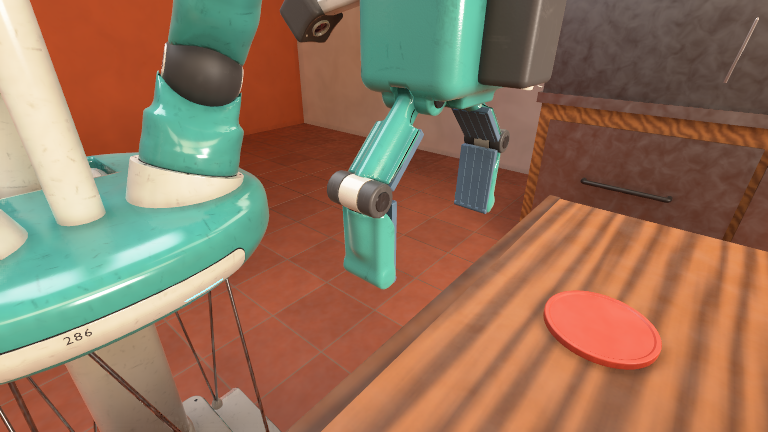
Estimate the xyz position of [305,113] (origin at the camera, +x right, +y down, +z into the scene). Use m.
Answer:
(-1.089, -1.422, 5.150)

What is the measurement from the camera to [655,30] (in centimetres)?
152.3

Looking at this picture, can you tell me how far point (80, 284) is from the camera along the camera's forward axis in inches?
14.71

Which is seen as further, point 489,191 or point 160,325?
point 160,325

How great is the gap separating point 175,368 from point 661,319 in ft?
5.153

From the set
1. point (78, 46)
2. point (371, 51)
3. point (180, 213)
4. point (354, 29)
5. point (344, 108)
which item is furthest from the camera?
point (344, 108)

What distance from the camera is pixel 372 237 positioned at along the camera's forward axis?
0.163 meters

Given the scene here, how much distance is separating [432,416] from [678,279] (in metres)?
0.441

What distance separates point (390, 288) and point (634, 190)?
49.82 inches

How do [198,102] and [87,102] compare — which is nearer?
[198,102]

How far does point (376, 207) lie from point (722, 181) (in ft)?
6.562

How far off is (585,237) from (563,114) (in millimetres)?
1448

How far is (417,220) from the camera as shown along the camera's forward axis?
2.565 meters

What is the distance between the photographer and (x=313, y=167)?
3.539m

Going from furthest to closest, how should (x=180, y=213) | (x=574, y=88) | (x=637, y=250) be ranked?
(x=574, y=88)
(x=637, y=250)
(x=180, y=213)

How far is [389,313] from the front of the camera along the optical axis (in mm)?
1718

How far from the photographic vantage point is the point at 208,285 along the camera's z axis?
478 millimetres

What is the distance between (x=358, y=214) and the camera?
0.158 meters

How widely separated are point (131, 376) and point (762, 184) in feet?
7.215

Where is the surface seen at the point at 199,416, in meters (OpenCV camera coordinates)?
(-0.507, 0.551, 1.020)

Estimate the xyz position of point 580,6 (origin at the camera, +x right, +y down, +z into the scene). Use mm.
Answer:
(877, -935, 1658)

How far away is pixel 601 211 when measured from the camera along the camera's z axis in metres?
0.744
